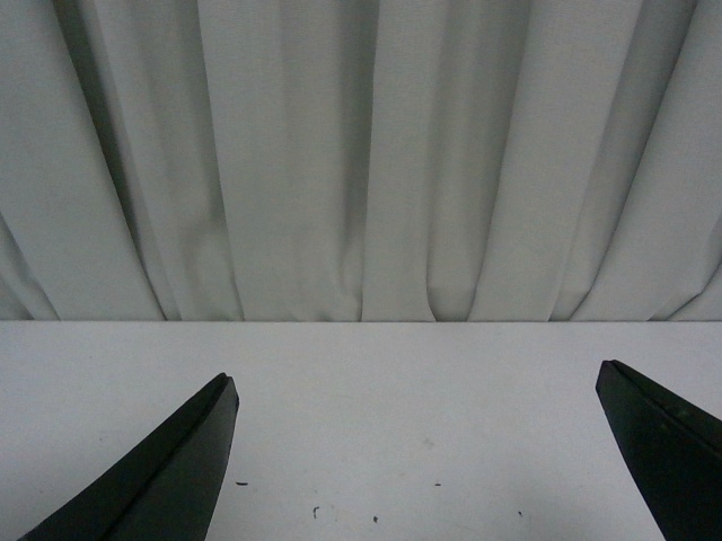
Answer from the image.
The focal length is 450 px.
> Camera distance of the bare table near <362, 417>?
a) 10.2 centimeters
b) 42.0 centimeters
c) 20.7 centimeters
b
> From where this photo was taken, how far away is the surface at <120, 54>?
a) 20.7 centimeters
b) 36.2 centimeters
b
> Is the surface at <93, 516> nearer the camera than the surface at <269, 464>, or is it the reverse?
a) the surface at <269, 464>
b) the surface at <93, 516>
b
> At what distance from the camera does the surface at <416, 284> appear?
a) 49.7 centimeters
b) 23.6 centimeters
a
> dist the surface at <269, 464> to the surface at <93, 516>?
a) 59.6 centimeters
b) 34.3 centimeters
b
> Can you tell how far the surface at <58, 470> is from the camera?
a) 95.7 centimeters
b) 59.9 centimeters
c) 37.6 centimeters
c
